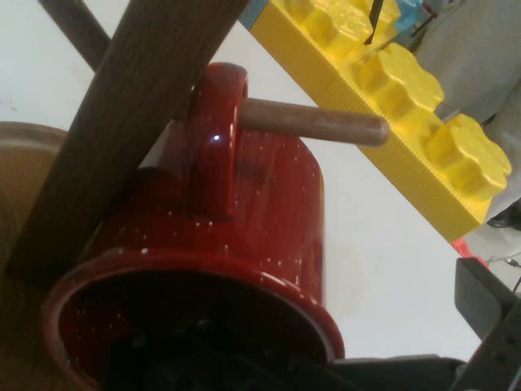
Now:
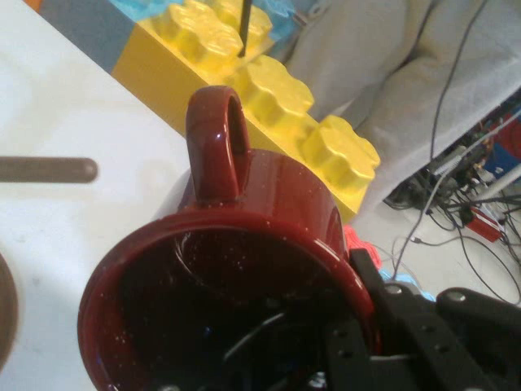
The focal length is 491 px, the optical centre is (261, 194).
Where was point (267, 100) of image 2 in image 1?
[397, 91]
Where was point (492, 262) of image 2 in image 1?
out of view
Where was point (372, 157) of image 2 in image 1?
[504, 165]
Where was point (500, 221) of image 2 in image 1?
out of view
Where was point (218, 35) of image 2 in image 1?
[349, 18]
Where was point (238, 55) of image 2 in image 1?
[365, 42]
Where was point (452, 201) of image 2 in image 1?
out of view
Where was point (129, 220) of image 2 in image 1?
hidden
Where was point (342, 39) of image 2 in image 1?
[480, 33]
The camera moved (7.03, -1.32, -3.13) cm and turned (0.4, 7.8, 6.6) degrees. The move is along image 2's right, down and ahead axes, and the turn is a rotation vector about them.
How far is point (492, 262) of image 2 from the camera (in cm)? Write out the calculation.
In image 1: out of view, so can't triangulate
Estimated depth: about 225.5 cm
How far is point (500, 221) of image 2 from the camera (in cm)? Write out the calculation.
In image 1: out of view, so can't triangulate
Estimated depth: about 245.4 cm
